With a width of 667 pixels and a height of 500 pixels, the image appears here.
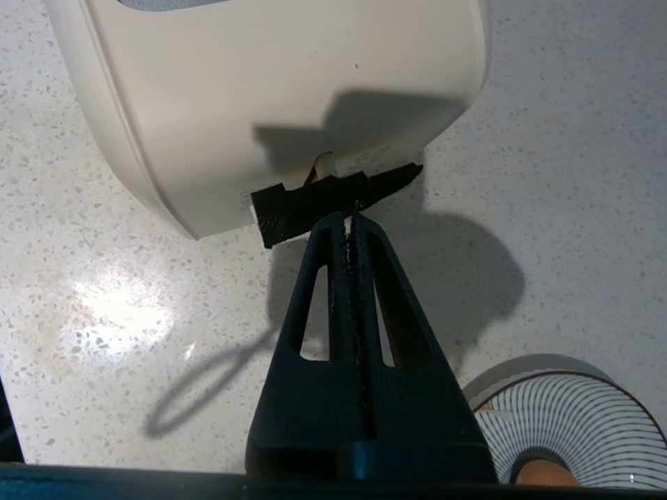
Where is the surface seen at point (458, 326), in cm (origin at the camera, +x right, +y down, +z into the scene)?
(8.5, 5.3, 31.4)

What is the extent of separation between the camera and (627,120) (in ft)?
1.124

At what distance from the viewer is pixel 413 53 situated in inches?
4.99

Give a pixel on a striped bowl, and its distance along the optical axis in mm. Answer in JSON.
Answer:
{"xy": [572, 417], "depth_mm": 312}

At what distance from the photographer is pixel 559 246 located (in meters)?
0.332

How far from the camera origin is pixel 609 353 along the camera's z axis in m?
0.342

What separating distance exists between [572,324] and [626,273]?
0.190 feet

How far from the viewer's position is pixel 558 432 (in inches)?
12.37

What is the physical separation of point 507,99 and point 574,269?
0.131 metres

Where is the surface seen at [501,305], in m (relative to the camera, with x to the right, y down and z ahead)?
(0.117, 0.039, 0.321)

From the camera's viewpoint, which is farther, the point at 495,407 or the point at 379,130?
the point at 495,407

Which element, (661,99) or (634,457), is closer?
(634,457)

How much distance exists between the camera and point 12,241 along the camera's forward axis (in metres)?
0.248

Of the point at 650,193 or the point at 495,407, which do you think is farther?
the point at 650,193

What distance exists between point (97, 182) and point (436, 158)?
0.714ft

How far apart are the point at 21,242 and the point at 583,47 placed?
39.7 cm

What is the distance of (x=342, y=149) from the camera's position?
0.137 metres

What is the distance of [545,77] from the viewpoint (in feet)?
1.075
